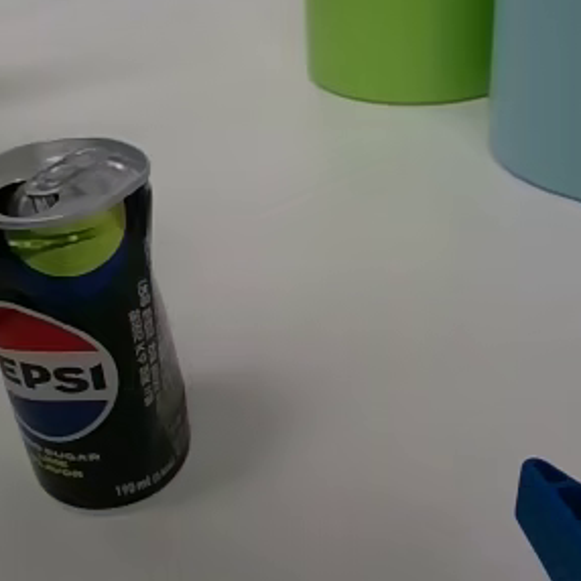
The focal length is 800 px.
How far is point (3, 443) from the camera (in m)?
0.276
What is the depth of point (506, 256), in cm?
34.8
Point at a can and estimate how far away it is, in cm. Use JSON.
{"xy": [78, 326], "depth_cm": 20.7}
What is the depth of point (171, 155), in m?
0.477
